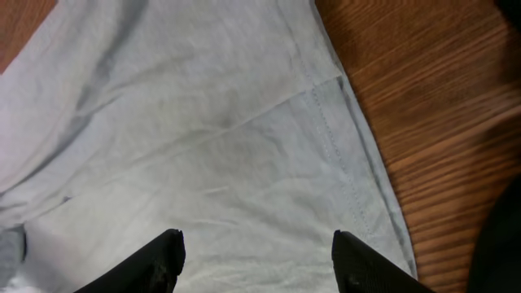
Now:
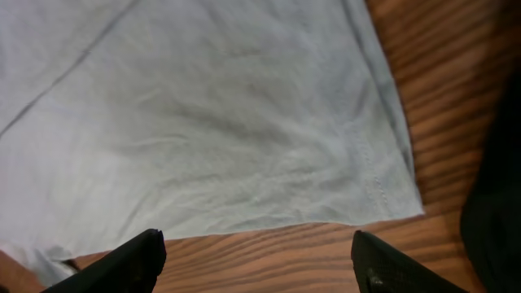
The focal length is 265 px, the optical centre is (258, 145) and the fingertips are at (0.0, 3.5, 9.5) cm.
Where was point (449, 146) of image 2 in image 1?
[444, 263]
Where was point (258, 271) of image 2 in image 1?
out of view
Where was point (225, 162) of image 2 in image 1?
[266, 248]
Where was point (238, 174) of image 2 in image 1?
[275, 259]
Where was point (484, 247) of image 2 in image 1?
out of view
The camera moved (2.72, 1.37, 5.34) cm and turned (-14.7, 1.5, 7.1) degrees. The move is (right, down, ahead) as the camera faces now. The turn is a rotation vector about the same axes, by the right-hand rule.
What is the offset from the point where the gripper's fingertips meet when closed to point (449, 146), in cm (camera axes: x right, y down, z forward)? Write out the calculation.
In image 1: (444, 263)
Lens distortion: small, but there's too little parallax to triangulate reliably
Estimated depth ~ 11.4 cm
Right of the camera ~ 8.4 cm
Down from the camera ~ 0.1 cm
Offset = (right, down, depth) - fingertips = (8.4, 0.1, 11.4) - (0.0, 3.5, 9.5) = (8.4, -3.4, 1.9) cm
Would the fingertips close on that exact spot? no
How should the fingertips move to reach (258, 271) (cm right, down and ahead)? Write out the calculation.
In image 1: out of view, so can't triangulate
Estimated depth ~ 22.3 cm
Right of the camera = (x - centre x) * depth / focal length = (258 - 258) * 22.3 / 265 = 0.0 cm
Down from the camera = (y - centre y) * depth / focal length = (271 - 145) * 22.3 / 265 = 10.6 cm
Offset = (right, down, depth) - fingertips = (0.0, 10.6, 22.3) - (0.0, 3.5, 9.5) = (0.0, 7.1, 12.8) cm
Would the fingertips close on that exact spot? no
